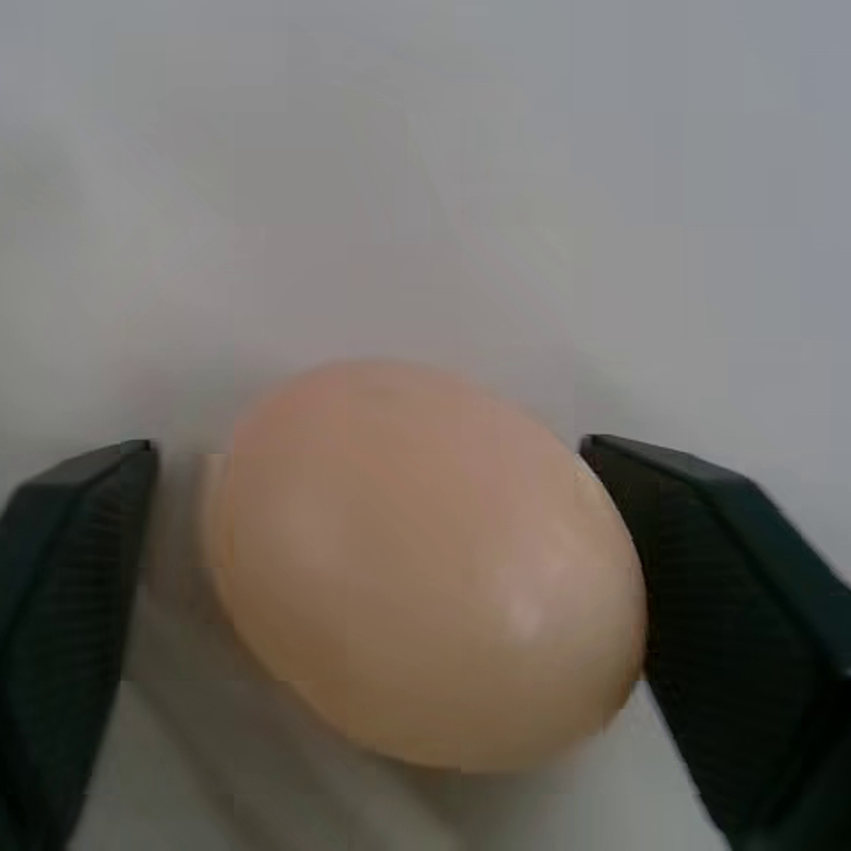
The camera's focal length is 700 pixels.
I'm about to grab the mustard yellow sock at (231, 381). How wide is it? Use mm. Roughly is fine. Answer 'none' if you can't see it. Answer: none
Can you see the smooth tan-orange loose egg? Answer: yes
